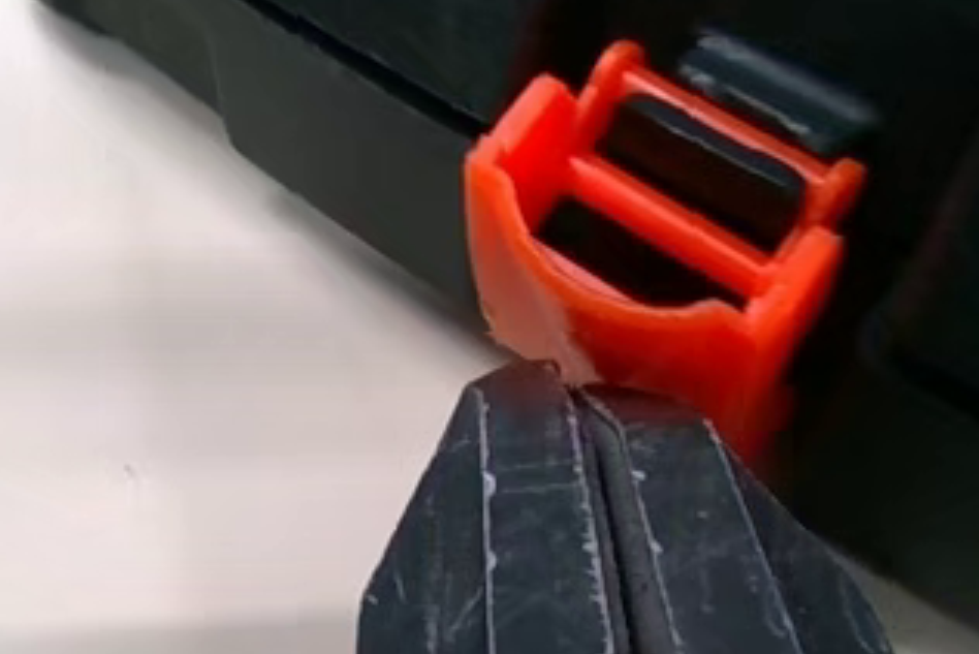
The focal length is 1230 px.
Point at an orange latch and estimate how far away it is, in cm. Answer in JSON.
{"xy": [652, 240], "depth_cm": 9.6}
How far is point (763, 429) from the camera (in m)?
0.106
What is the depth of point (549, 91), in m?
0.095
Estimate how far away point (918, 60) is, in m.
0.090
